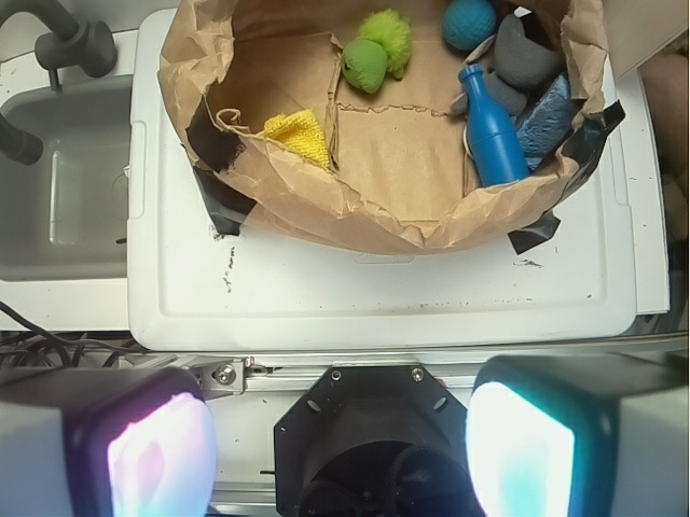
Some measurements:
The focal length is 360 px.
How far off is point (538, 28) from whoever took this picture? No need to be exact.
0.24 meters
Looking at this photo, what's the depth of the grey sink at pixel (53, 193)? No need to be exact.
0.33 meters
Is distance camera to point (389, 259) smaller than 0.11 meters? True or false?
false
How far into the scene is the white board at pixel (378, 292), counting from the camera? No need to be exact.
0.27 meters
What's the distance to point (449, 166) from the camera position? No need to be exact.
0.27 meters
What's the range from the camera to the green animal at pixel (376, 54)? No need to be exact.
0.25 meters
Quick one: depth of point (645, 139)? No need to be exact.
0.28 meters
